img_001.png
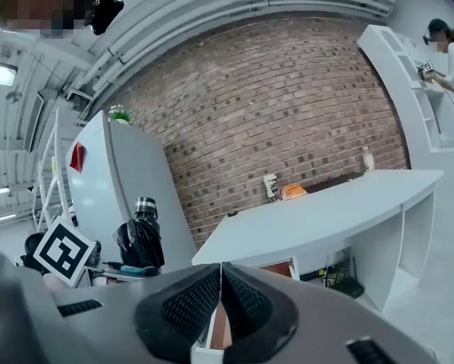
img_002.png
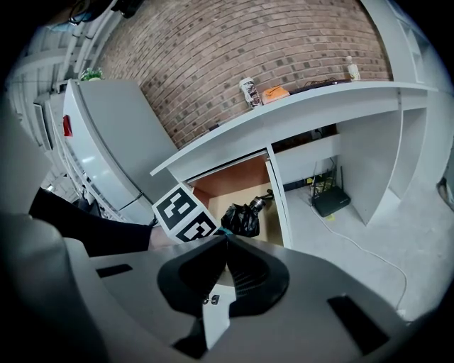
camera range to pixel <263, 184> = 36.0 cm
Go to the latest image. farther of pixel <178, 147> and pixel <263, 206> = pixel <178, 147>
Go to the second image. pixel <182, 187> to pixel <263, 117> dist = 20.7 cm
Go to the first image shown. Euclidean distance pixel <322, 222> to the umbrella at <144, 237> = 50.2 cm
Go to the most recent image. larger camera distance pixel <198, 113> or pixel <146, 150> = pixel <198, 113>
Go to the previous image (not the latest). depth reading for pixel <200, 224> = 105.1 cm
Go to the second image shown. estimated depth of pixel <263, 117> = 19.9 cm
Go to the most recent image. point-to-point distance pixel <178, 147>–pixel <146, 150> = 36.8 cm
